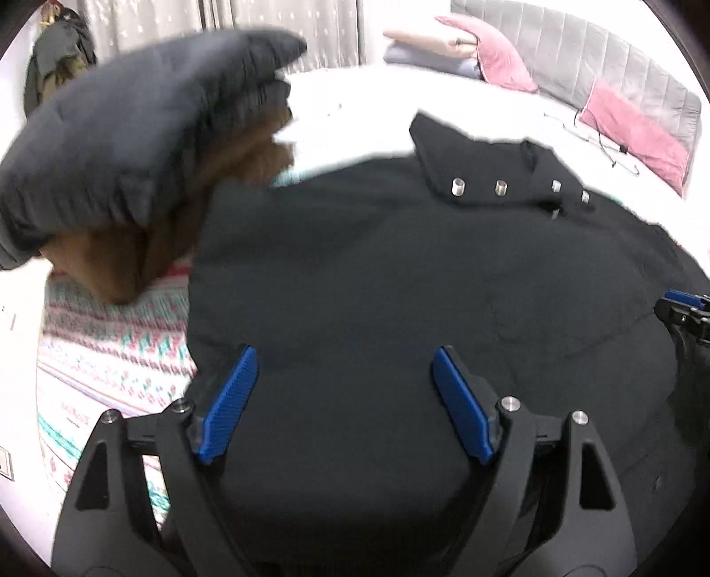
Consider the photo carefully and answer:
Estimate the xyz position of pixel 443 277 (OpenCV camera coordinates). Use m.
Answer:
(0.050, -0.003, 0.139)

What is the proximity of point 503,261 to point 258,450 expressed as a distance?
159mm

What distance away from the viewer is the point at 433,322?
125 mm

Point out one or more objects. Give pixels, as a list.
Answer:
- bed (368, 111)
- patterned blanket (111, 355)

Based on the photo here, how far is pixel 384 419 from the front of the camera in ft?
0.31

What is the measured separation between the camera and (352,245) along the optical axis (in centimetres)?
15.0

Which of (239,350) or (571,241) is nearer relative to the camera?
(239,350)

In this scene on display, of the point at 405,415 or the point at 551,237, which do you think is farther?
the point at 551,237

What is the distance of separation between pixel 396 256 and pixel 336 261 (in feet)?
0.11

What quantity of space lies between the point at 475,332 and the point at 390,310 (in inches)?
1.74

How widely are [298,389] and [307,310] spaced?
1.50 inches

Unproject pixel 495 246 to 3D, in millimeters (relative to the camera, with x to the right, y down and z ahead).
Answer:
(91, -24, 151)

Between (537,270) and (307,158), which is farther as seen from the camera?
(307,158)

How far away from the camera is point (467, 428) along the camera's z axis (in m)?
0.07

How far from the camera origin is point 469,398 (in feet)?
0.24

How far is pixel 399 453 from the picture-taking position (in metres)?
0.08

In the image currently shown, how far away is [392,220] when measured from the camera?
163mm

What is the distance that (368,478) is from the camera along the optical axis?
0.08 meters
